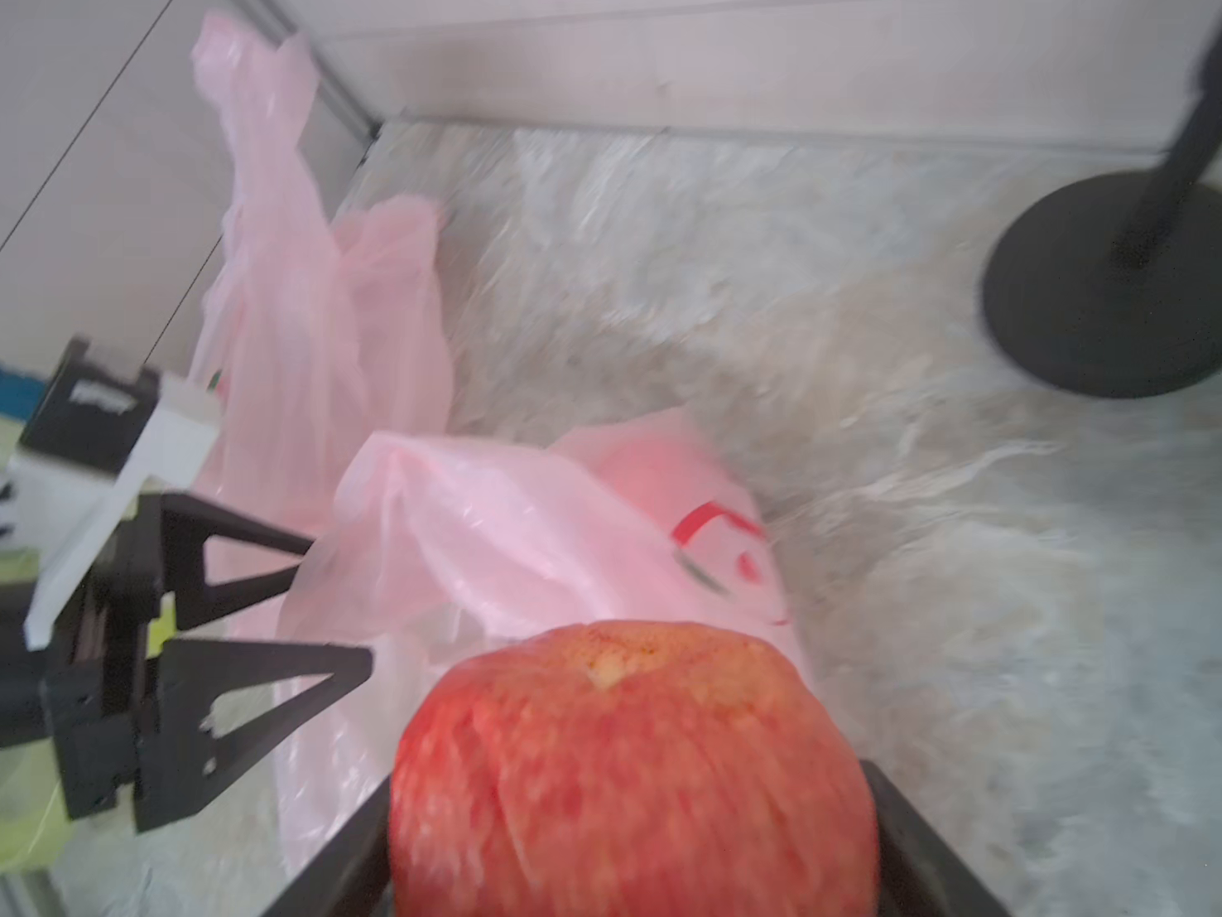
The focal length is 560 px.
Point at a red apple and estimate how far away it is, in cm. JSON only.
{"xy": [629, 779], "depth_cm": 6.5}
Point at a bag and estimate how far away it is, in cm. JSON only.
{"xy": [303, 345], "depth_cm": 36.7}
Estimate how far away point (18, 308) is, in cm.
50.6
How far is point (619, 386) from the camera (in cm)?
39.3
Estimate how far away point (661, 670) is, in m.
0.080
